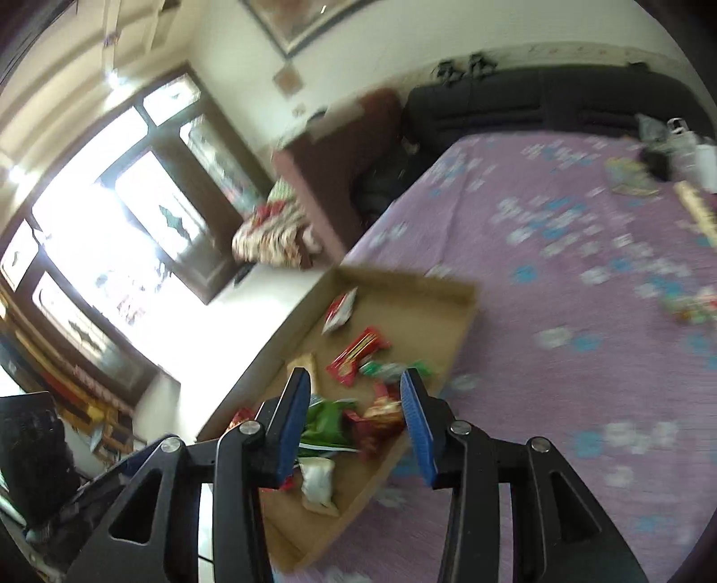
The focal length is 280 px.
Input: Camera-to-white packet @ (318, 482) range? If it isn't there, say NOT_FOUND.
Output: 0.19 m.
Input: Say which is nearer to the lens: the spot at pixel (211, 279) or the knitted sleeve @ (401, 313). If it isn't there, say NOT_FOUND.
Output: NOT_FOUND
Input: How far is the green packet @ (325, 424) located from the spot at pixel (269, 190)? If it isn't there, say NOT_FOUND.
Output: 3.34 m.
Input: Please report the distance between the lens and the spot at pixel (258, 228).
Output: 2.19 m.
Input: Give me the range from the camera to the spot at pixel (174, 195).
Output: 2.28 m.
